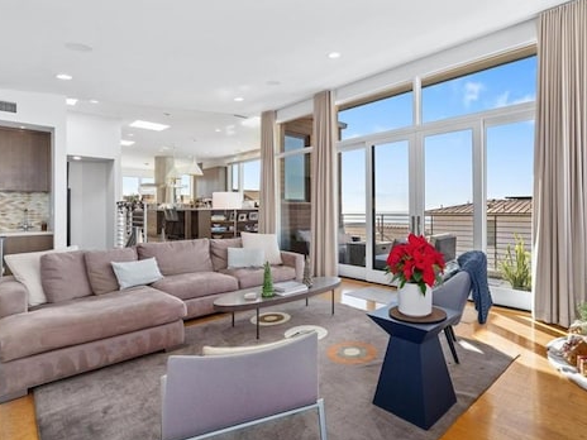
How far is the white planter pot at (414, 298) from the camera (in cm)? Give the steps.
Edge pixels: (397, 299), (432, 299)
Physical span ≈ 20.1 cm
Span in the image = 432 - 397 = 35 px
Focal length ≈ 360 px
Depth = focal length · physical span / span in the image = 360 · 20.1 / 35 = 206.7 cm
